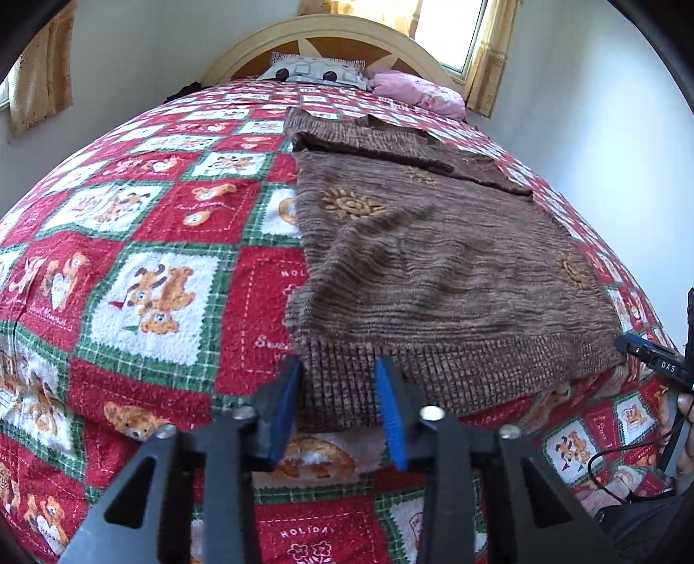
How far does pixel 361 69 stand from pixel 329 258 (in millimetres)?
1839

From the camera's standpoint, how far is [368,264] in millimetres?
161

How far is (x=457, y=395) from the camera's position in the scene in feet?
0.399

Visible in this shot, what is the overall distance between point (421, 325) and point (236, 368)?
10.1 centimetres

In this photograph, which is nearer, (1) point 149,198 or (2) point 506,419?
(2) point 506,419

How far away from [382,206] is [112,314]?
0.223m

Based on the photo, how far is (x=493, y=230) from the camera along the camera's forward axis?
25.4 cm

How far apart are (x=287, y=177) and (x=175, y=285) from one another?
0.160 meters

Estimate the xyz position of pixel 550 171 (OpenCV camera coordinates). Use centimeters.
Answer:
(163.7, -91.0, 154.4)

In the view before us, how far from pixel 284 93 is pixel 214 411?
0.997 meters

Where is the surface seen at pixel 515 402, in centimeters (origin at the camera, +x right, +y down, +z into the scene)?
(10.5, 7.2, 12.8)

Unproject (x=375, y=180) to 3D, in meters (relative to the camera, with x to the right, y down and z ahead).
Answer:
(0.032, -0.112, 0.277)

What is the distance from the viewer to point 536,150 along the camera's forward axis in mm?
1656

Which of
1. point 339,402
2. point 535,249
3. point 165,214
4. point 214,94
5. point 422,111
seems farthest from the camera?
point 422,111

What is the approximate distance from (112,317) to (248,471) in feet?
0.408

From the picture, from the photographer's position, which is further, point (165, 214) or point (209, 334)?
point (165, 214)

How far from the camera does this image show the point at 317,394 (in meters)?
0.106

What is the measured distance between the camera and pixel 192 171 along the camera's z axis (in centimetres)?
23.1

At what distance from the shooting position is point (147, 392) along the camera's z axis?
92 millimetres

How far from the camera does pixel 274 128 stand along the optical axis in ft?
1.280

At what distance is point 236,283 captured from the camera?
14.4 centimetres

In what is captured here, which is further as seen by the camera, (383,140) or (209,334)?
(383,140)

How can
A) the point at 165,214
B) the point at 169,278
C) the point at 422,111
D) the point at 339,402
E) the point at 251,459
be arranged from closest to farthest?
the point at 251,459, the point at 339,402, the point at 169,278, the point at 165,214, the point at 422,111
